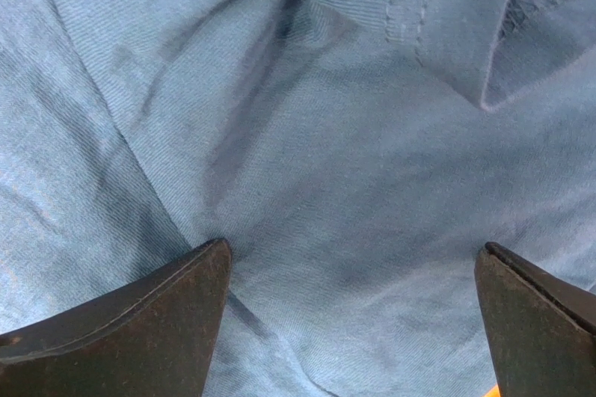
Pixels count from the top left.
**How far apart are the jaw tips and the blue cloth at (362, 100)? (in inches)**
1.9 inches.

